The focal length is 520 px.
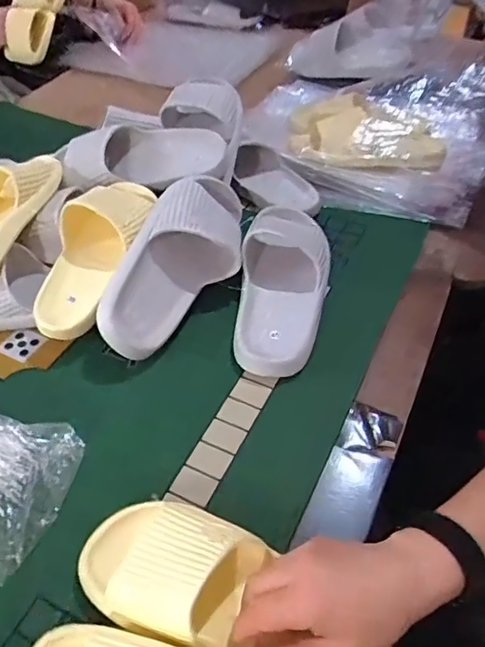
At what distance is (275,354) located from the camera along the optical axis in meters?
0.586

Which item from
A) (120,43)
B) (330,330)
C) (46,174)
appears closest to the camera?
(46,174)

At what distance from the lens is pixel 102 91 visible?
1.118m

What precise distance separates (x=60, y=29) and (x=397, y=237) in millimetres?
875

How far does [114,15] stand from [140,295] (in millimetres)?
993

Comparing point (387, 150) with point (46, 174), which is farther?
point (387, 150)

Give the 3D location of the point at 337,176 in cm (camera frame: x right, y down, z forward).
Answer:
(15.3, -23.7, 84.9)

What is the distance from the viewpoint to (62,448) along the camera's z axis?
49.9 cm

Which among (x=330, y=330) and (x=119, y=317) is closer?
(x=119, y=317)

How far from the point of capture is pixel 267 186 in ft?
2.697

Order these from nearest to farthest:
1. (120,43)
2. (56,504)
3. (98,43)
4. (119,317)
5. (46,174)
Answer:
(56,504) → (119,317) → (46,174) → (98,43) → (120,43)

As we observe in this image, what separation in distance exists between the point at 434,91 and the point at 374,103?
0.100 metres

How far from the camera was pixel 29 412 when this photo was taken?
1.911 feet

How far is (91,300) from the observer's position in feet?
2.053

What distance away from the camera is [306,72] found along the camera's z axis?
3.706 feet

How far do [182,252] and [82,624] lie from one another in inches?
15.82

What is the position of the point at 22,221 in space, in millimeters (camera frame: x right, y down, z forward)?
(-263, -122, 626)

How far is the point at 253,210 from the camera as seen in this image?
810 mm

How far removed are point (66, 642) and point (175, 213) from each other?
45.2 centimetres

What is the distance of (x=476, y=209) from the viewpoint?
87.0 cm

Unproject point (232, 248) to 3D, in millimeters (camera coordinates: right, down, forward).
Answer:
(-13, -92, 649)

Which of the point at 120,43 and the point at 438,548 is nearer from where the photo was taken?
the point at 438,548

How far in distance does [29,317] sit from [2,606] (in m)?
0.314
